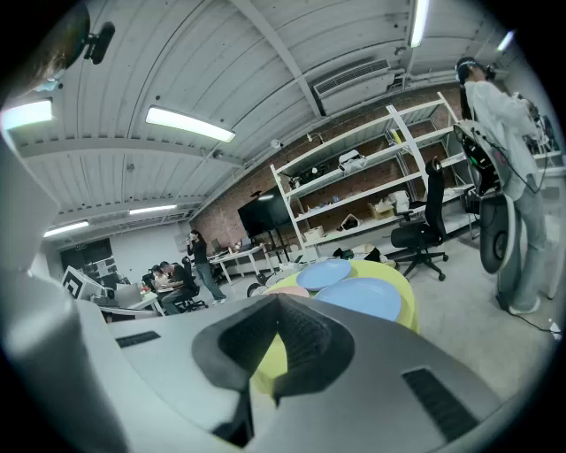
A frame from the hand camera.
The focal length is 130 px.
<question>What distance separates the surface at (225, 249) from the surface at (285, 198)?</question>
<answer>About 258.6 centimeters.</answer>
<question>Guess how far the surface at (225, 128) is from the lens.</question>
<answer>Its depth is about 153.0 centimeters.</answer>
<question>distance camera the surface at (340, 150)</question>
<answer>Estimated at 199.3 centimeters.</answer>
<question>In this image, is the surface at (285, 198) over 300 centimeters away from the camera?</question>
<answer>Nope.</answer>
